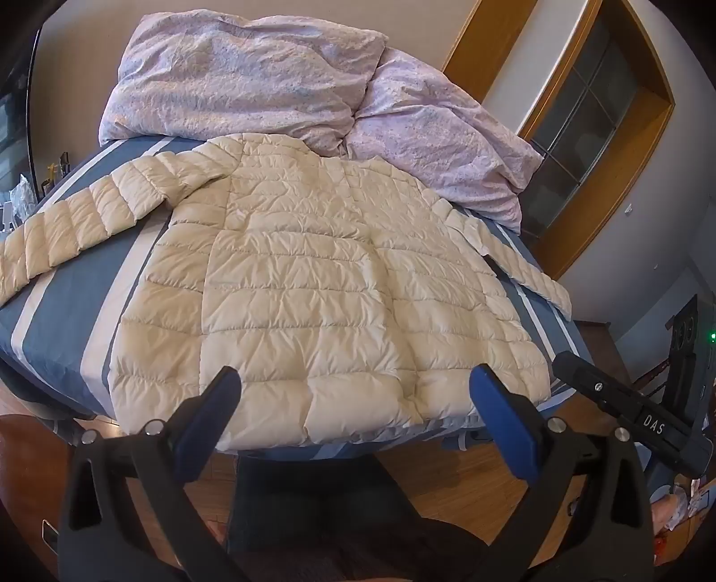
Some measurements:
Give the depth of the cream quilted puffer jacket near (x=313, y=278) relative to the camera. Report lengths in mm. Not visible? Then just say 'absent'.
Around 285 mm.
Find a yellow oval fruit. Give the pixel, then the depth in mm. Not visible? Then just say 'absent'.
absent
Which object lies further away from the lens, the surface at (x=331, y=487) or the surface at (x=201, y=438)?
The surface at (x=331, y=487).
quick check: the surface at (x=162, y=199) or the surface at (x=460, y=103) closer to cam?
The surface at (x=162, y=199).
